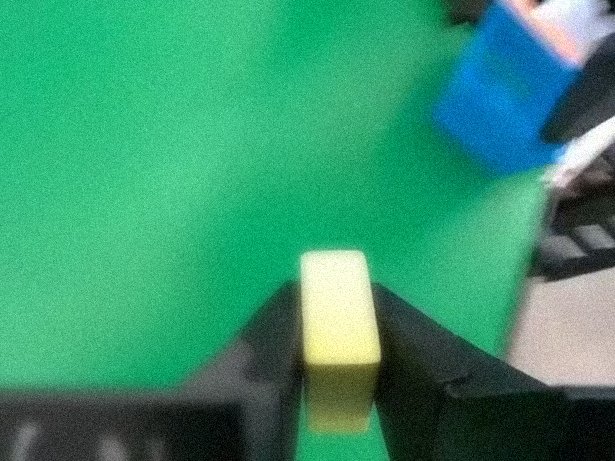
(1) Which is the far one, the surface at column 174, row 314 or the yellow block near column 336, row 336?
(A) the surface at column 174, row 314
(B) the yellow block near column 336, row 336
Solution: A
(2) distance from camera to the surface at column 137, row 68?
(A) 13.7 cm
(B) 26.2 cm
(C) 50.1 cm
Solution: B
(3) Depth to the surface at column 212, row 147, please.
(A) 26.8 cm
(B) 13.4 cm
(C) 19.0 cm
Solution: A
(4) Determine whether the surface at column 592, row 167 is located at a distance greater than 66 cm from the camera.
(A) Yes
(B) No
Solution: B
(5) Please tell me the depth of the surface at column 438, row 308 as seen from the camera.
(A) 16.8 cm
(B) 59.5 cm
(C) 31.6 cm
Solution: C
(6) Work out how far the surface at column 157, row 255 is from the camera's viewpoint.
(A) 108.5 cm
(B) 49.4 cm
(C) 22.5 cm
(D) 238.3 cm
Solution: C
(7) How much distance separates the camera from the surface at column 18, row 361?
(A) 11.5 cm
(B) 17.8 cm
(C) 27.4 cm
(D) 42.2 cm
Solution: B
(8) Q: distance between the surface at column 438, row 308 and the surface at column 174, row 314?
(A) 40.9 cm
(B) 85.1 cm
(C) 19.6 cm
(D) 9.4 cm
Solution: C
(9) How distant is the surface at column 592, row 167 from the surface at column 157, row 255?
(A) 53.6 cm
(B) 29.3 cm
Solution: A
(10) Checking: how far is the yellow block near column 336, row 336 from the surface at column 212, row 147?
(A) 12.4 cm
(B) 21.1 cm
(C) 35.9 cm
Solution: B
